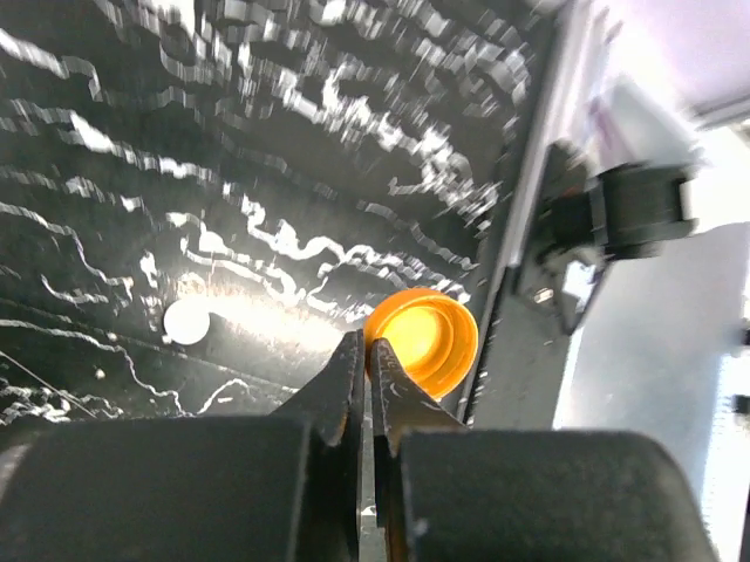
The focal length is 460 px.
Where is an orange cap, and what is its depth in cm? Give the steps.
Position in the image: (430, 330)
Edge pixels: (378, 306), (470, 366)
Span in pixels = sqrt((470 - 378)^2 + (366 - 306)^2) = 110 px
Real span: about 3.9 cm
Depth = focal length * real span / span in pixels = 460 * 3.9 / 110 = 16.3 cm
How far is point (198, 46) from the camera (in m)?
0.357
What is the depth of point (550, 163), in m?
0.527
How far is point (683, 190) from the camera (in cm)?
40.3
